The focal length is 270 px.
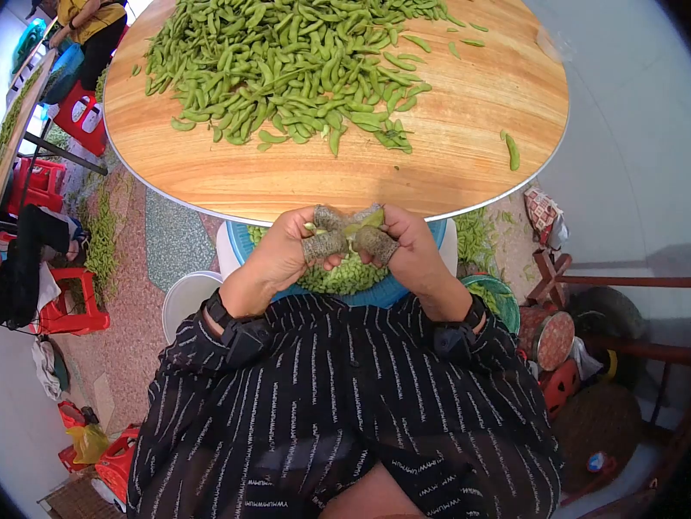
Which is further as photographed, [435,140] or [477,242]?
[477,242]

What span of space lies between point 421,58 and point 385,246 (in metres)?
0.332

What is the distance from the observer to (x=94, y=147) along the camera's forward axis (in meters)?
1.062

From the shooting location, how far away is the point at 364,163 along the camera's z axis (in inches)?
12.47

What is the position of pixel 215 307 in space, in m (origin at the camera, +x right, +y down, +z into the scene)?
(-0.142, 0.054, 0.263)

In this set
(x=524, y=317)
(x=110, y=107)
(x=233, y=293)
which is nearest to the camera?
(x=233, y=293)

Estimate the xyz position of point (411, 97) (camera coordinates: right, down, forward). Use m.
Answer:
(0.096, -0.229, 0.318)

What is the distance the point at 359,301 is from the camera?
20.13 inches

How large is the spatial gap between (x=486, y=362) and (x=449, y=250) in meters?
0.299

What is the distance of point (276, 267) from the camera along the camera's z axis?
0.253 metres

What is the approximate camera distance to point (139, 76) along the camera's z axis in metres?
0.314

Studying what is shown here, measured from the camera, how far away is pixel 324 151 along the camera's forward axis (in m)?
0.314

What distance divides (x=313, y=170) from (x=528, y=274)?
4.045 feet

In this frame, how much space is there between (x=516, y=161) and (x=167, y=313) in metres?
0.937

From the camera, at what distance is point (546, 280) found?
1016 millimetres

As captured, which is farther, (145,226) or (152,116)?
(145,226)

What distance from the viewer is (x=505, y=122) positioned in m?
0.324

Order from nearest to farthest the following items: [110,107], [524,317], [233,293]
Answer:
[233,293] → [110,107] → [524,317]

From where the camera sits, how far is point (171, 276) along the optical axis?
1.044m

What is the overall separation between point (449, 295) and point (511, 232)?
3.614 ft

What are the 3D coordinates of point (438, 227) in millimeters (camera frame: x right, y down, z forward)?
(170, -56, 462)

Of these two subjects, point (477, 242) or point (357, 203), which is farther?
point (477, 242)

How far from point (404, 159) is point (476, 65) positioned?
25.9cm
